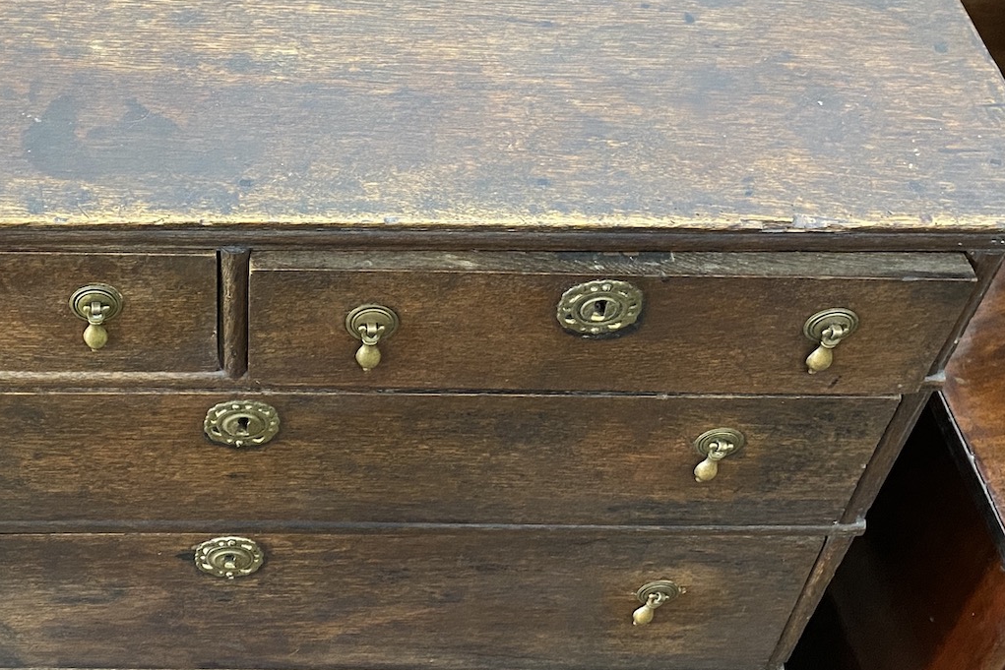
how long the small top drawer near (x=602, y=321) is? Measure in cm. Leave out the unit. 44.8
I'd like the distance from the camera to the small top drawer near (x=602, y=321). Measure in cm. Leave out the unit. 110.8
